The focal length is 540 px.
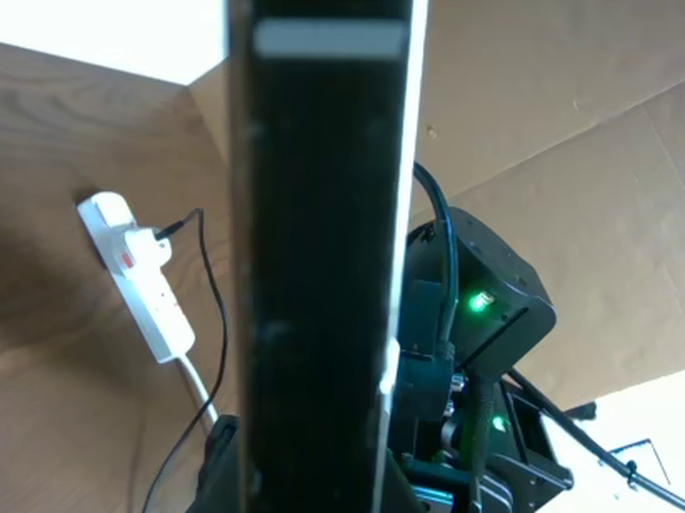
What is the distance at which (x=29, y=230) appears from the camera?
51.4cm

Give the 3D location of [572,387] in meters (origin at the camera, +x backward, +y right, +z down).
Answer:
(-0.903, 0.371, 0.212)

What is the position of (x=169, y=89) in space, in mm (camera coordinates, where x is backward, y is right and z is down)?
(-934, -308, -297)

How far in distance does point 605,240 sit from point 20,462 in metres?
0.811

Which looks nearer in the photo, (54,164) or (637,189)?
(54,164)

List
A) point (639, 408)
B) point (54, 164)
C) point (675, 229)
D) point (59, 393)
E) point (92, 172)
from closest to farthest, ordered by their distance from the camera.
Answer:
point (59, 393) < point (54, 164) < point (92, 172) < point (675, 229) < point (639, 408)

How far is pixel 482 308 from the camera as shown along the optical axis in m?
0.238

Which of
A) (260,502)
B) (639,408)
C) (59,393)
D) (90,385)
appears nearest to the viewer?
(260,502)

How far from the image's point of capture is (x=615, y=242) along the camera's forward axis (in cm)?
84.9

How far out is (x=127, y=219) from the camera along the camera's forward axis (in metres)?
0.612

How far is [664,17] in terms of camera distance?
2.545 feet

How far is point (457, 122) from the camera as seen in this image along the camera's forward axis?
2.871ft

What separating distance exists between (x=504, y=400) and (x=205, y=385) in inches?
17.91

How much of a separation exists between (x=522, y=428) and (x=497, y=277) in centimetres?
10.7

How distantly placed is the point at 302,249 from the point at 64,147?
662mm

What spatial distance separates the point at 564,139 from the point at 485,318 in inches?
27.16

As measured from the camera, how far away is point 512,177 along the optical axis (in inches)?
34.22

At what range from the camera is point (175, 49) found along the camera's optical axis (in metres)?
0.832

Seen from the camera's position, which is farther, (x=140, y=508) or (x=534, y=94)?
(x=534, y=94)

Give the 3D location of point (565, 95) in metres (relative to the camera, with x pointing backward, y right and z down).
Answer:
(-0.827, 0.335, -0.243)

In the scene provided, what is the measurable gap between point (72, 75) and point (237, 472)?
75.2 cm

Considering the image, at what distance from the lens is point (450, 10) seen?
84.6cm
